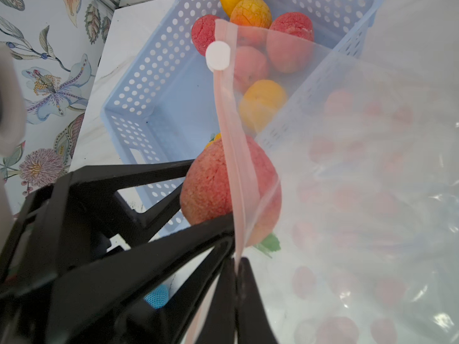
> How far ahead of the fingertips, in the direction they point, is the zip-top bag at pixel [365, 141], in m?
0.16m
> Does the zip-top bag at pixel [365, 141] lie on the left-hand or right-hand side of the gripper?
right
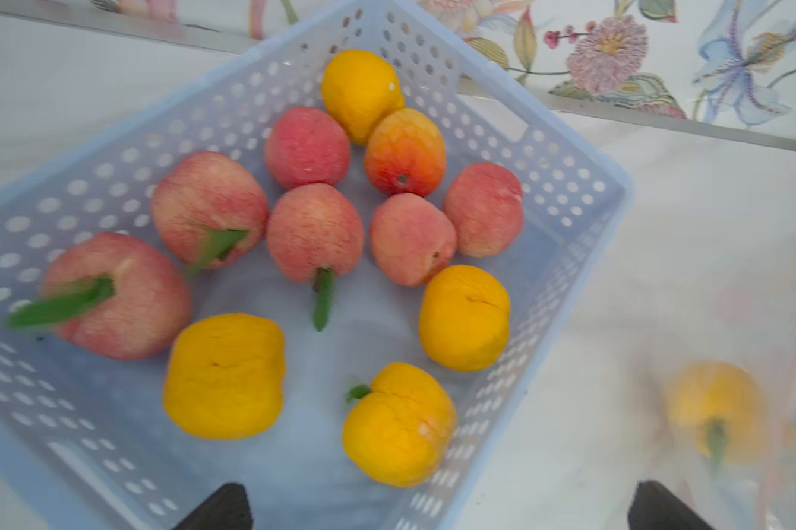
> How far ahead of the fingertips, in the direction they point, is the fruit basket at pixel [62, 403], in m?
0.09m
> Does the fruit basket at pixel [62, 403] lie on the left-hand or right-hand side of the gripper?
left
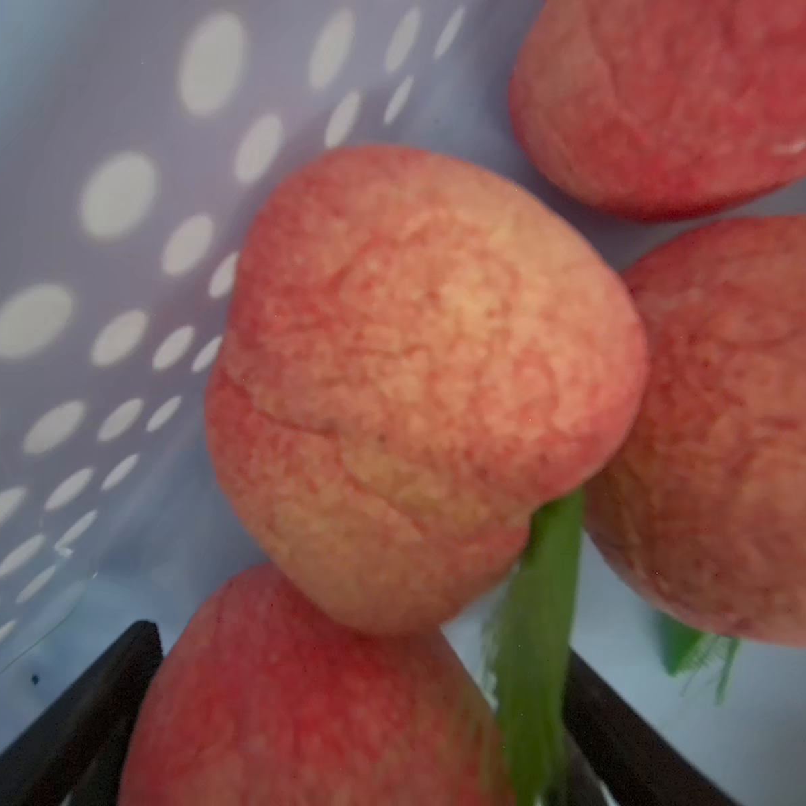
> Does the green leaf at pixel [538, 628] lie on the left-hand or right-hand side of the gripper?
right
